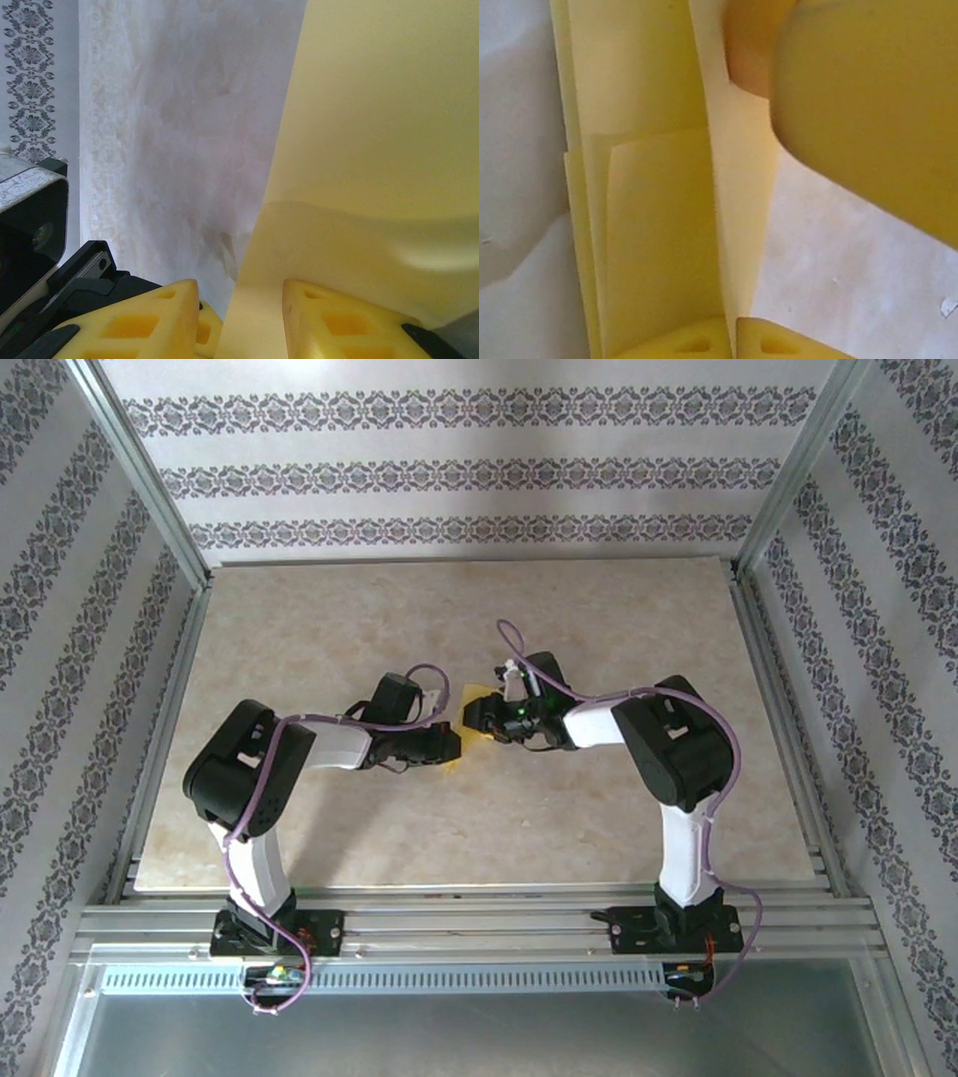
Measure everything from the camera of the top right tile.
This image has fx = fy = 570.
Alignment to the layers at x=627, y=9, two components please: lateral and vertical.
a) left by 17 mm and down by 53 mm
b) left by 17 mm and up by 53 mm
b
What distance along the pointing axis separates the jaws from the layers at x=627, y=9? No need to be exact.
16 mm
